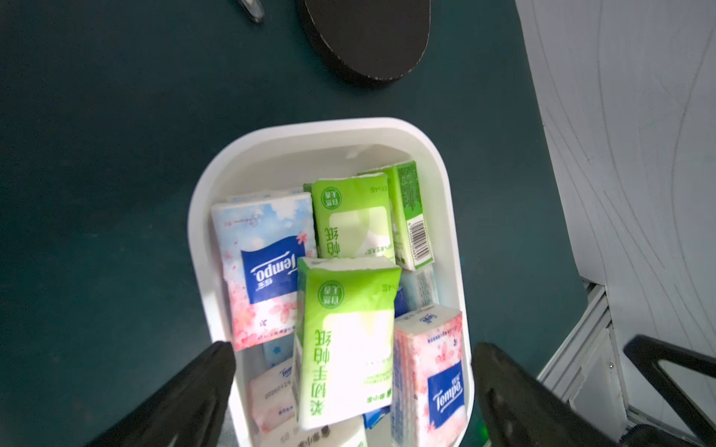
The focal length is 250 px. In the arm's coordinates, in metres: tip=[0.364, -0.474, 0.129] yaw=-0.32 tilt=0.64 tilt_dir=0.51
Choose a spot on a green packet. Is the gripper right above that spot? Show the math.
Green packet: pixel (344, 340)
Going straight down, the gripper lands at: (330, 331)
Error right in the image: about 0.006 m
Error up in the image: about -0.005 m
Image right, in the arm's axes = (cos(yaw), sin(yaw)) = (cos(-0.32), sin(-0.32)) = (0.949, -0.315)
Image up, in the arm's axes = (-sin(yaw), cos(yaw)) = (0.315, 0.949)
Move = error right * image right + error up * image up = 0.006 * (0.949, -0.315) + (-0.005) * (0.315, 0.949) = (0.004, -0.007) m
Target = tip + move = (0.364, -0.474) + (0.004, -0.007) = (0.368, -0.481) m
Distance to move = sqrt(0.004^2 + (-0.007)^2) = 0.008 m
Lined up (within 0.02 m)? 0.008 < 0.02, so yes
